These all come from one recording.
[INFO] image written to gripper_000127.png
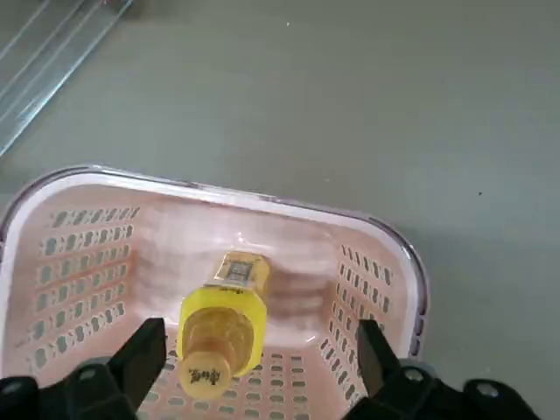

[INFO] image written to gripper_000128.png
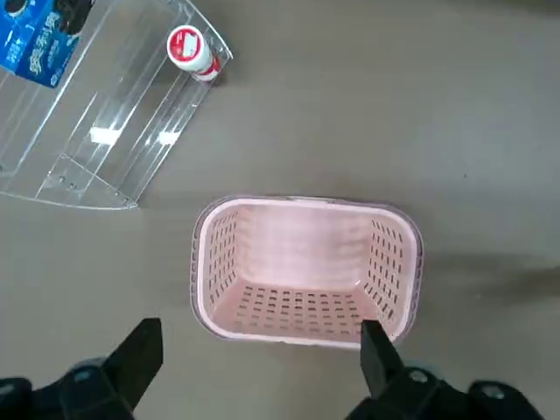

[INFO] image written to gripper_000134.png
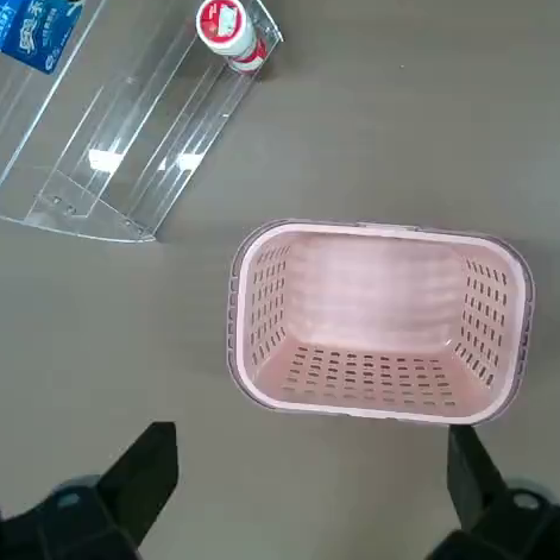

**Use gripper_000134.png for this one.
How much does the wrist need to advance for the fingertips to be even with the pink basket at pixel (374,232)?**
307 millimetres

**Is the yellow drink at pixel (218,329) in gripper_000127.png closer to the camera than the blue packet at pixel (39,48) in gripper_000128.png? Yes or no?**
yes

